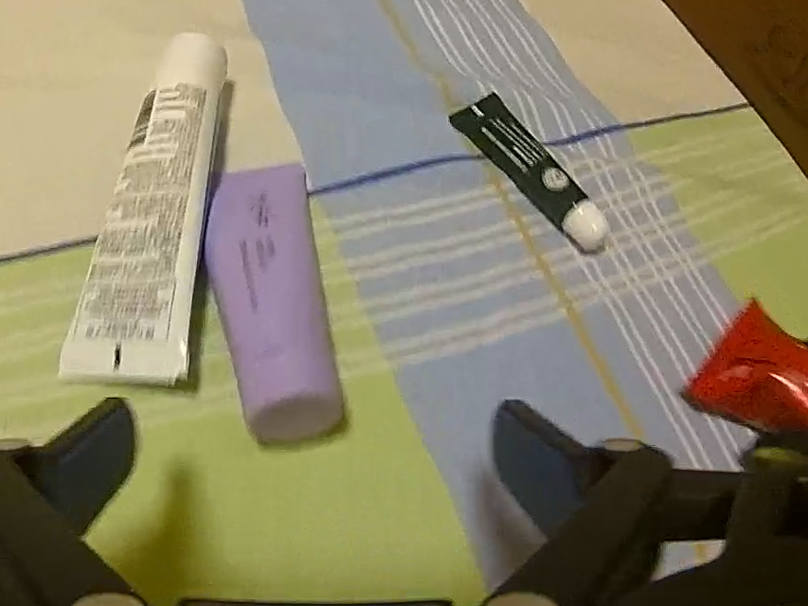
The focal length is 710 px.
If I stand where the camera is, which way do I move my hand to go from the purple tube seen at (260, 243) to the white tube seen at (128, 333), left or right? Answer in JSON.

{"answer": "left"}

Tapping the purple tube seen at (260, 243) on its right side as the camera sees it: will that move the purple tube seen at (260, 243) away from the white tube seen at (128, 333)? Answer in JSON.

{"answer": "no"}

